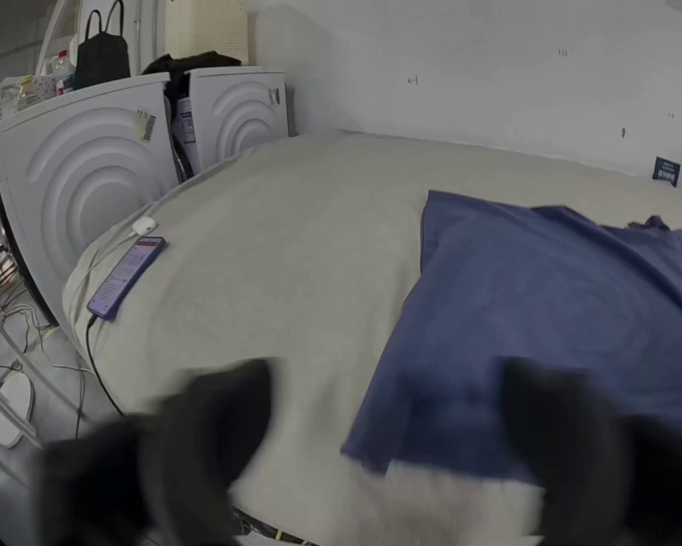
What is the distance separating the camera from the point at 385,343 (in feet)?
0.875

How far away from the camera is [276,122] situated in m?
1.158

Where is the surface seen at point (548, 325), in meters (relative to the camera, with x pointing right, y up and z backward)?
(0.215, -0.063, -0.235)

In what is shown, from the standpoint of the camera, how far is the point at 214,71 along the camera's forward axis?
75.6 centimetres

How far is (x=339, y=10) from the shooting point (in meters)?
0.894

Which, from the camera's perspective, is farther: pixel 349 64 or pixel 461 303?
pixel 349 64

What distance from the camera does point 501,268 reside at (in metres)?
0.308

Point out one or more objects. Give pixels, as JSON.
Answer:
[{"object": "phone", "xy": [126, 275]}]

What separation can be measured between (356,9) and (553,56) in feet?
2.952

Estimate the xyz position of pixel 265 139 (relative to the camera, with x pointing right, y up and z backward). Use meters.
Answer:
(-0.359, 0.583, -1.135)

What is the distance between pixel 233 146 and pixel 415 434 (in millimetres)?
1111

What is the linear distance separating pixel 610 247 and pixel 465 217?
258 millimetres

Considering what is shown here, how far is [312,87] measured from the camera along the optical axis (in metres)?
1.192

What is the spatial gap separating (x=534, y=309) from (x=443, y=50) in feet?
3.756

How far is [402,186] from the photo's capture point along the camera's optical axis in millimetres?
561

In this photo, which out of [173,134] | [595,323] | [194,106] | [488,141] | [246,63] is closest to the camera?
[595,323]

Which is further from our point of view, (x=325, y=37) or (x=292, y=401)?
(x=325, y=37)

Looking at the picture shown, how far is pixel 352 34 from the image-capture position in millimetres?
950
